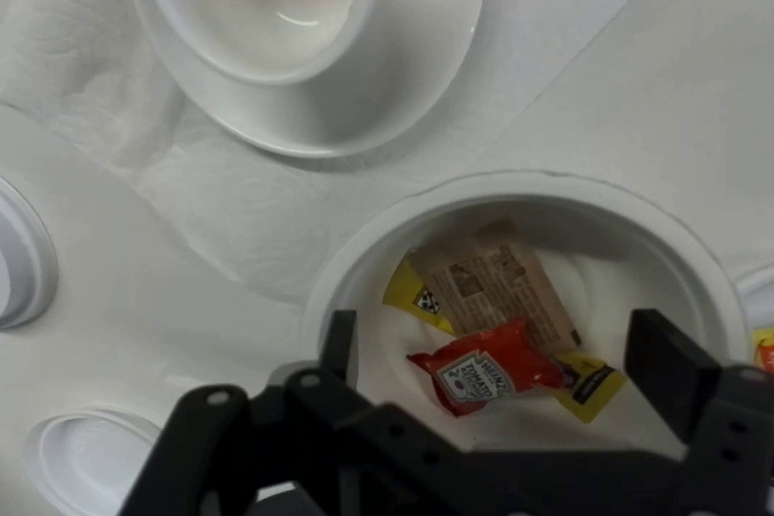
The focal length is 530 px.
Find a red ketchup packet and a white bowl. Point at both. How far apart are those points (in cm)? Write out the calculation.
Red ketchup packet: pixel (486, 366), depth ≈ 21.8 cm
White bowl: pixel (626, 262), depth ≈ 20.5 cm
Gap across the image ≈ 6.8 cm
Depth gap = 21.8 − 20.5 = 1.3 cm
Straight-line distance = √(gap across the image² + depth gap²) = √(6.8² + 1.3²) = 6.9 cm
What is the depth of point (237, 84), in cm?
19.6
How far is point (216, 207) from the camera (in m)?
0.228
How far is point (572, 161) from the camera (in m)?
0.202
